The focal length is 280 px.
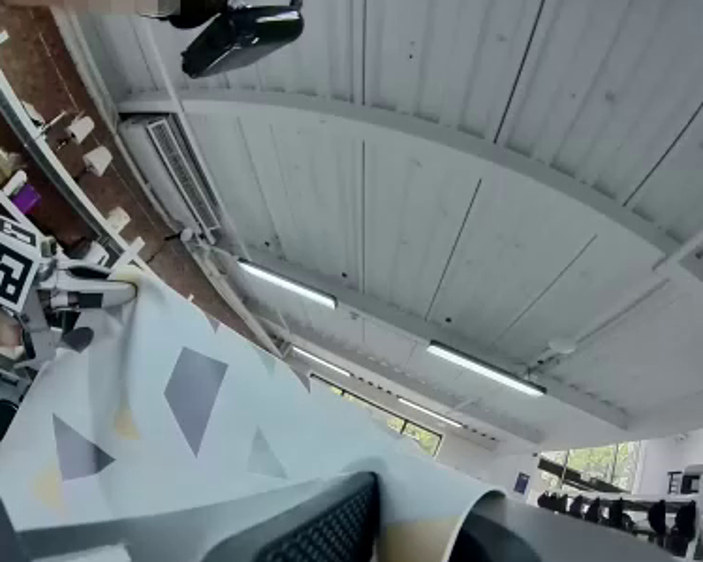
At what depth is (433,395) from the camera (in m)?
4.258

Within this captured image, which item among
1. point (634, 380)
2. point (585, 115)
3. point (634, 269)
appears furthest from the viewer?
point (634, 380)

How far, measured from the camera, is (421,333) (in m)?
2.836

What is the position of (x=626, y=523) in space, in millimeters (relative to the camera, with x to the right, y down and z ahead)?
(2150, 1802, 1083)

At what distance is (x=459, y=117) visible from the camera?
1.311 metres

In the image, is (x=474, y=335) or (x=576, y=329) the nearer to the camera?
(x=576, y=329)

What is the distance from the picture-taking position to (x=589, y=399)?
228.1cm

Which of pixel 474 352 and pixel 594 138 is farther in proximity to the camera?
pixel 474 352

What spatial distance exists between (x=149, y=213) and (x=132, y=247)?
2.962 ft

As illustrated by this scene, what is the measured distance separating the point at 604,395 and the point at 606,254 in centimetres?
198.3

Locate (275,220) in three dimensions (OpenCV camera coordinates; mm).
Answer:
(-763, -612, 2891)

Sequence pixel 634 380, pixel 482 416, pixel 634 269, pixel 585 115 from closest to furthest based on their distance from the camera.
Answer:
1. pixel 585 115
2. pixel 634 269
3. pixel 634 380
4. pixel 482 416

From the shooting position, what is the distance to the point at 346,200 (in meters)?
2.209

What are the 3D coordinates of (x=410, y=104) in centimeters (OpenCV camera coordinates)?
(28.3, -93.2, 139.7)

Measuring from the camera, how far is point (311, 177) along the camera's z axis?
221.5 centimetres

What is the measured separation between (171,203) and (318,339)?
10.057 ft

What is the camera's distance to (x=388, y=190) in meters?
1.946

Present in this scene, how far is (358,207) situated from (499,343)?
5.988 ft

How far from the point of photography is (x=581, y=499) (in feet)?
5.436

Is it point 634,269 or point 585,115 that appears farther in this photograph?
point 634,269

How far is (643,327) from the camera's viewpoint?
4.676ft

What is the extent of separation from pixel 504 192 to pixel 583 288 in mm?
878

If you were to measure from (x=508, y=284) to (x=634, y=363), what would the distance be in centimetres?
141.2
